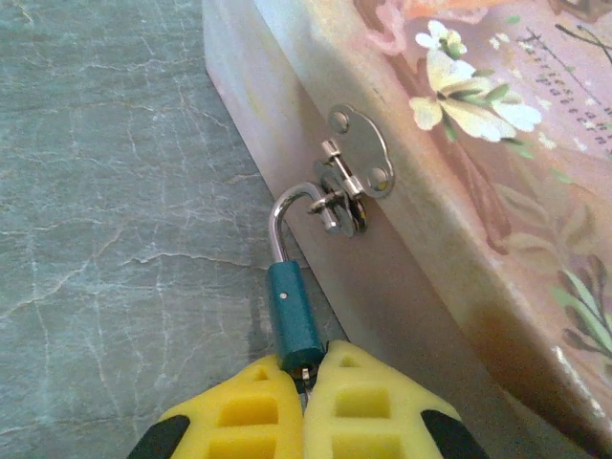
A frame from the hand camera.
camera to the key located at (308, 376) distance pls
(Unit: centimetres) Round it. Around 8 centimetres.
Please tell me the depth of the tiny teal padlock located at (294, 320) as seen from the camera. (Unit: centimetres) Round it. Maybe 8 centimetres.
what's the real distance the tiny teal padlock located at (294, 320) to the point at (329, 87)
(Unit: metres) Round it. 0.05 metres or so.
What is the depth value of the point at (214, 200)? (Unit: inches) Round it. Close to 6 inches.
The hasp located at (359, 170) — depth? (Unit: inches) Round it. It's roughly 3 inches from the lens.
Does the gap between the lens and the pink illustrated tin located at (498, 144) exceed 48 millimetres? yes
